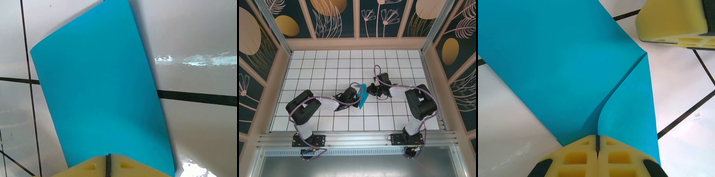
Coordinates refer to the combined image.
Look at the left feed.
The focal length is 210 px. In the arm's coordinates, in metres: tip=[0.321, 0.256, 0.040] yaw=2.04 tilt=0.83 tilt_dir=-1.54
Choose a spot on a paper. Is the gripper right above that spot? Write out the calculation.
Paper: at (99, 97)
Where the gripper would land: (146, 147)
Error right in the picture ≈ -0.033 m
Error up in the picture ≈ 0.023 m
Picture right, in the arm's axes = (cos(yaw), sin(yaw)) = (cos(2.04), sin(2.04)) = (-0.452, 0.892)
Picture up, in the arm's axes = (-sin(yaw), cos(yaw)) = (-0.892, -0.452)
Move = error right × picture right + error up × picture up = -0.033 × (-0.452, 0.892) + 0.023 × (-0.892, -0.452) = (-0.006, -0.040) m
New position = tip + move = (0.321, 0.256) + (-0.006, -0.040) = (0.315, 0.216) m
Distance to move = √((-0.006)² + (-0.040)²) = 0.040 m
Lined up (within 0.02 m)? 0.040 ≥ 0.02, so no
